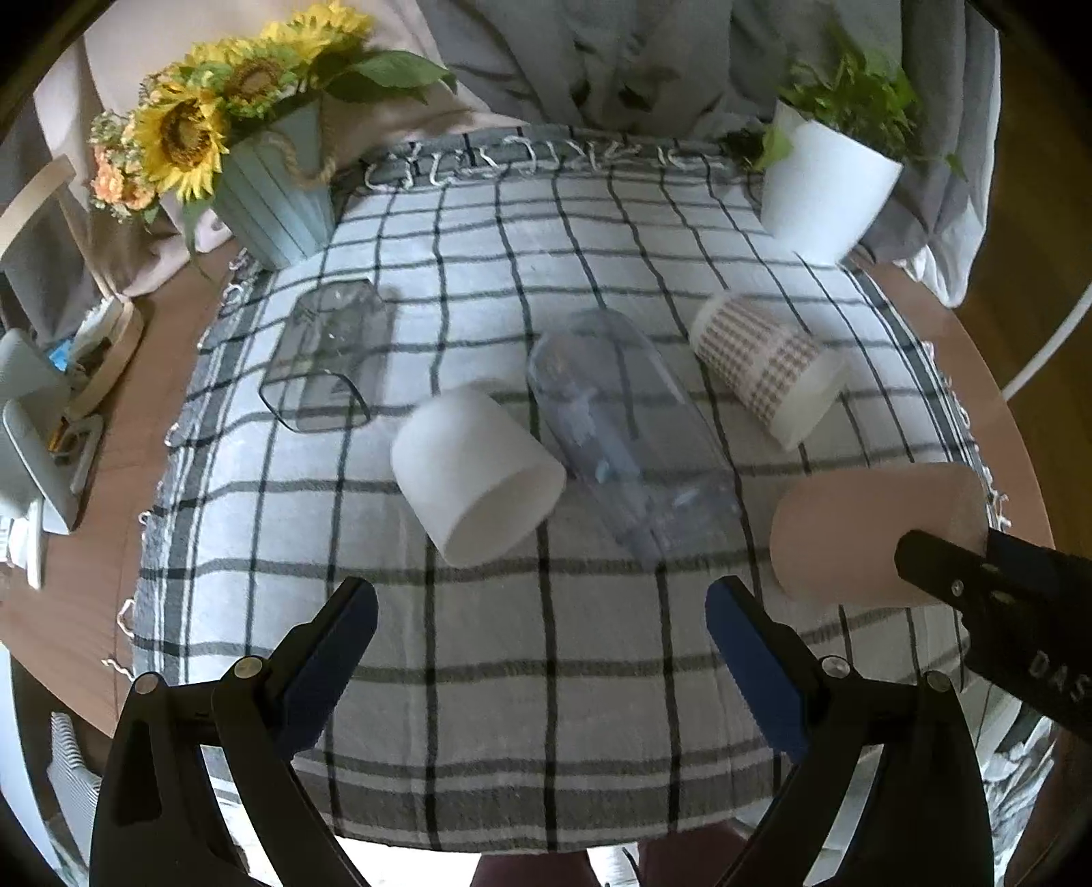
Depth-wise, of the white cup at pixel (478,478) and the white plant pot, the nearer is the white cup.
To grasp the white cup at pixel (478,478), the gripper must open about 6.2cm.
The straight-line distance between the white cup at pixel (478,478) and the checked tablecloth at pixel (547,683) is 10.7cm.
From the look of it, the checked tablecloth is 18.4cm from the camera.
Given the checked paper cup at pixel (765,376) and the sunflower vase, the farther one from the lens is the sunflower vase.
